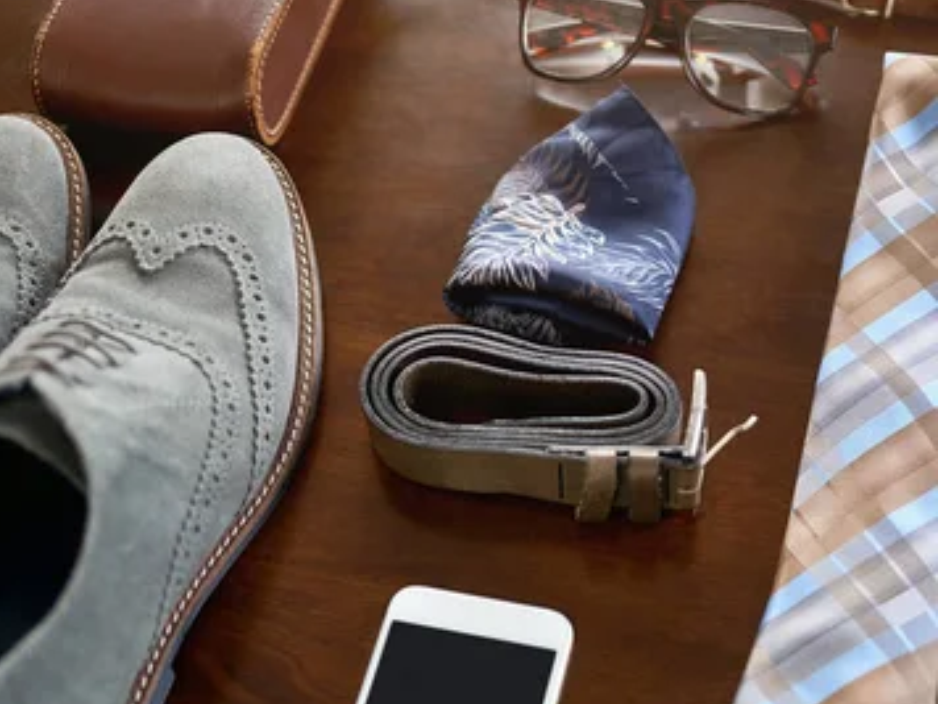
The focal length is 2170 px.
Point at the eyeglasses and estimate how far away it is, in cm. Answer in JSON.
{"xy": [686, 25], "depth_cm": 94.5}
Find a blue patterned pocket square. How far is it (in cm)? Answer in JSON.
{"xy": [580, 233], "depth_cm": 87.5}
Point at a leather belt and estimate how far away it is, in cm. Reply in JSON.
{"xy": [536, 420], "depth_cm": 82.9}
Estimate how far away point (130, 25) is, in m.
0.931
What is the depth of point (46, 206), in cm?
92.2
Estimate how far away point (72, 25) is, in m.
0.937
